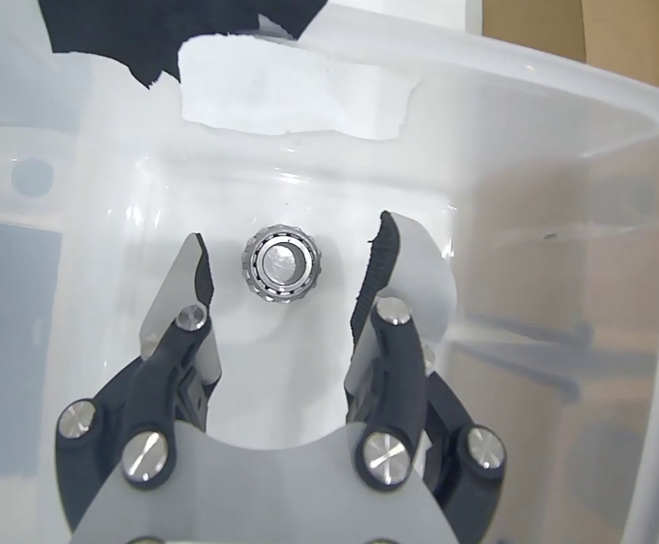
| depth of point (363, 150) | 5.4 inches |
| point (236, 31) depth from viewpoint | 2.6 inches |
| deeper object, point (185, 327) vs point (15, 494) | point (15, 494) |
